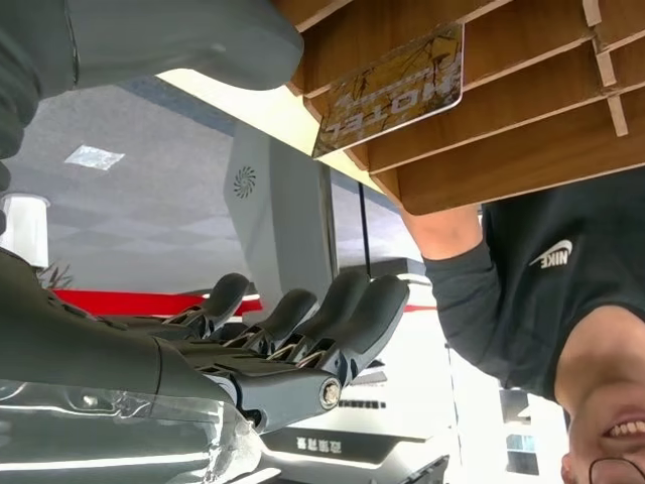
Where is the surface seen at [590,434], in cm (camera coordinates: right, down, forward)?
(31.5, 22.7, 52.3)

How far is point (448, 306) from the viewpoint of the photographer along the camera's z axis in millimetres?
623

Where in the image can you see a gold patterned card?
(390, 88)

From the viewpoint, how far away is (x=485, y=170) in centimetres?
20.7

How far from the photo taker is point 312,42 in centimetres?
18.3

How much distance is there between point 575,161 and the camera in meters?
0.185

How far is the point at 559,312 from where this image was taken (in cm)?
66.3

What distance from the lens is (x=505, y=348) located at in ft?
2.162

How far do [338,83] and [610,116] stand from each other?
4.37 inches

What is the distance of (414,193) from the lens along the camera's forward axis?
229 mm

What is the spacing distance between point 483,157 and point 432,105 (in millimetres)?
88

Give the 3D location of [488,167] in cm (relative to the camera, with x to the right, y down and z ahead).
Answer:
(7.6, -3.4, 20.6)

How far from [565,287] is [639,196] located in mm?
194

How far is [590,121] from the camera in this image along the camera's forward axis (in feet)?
0.609

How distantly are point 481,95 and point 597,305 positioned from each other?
0.609 meters
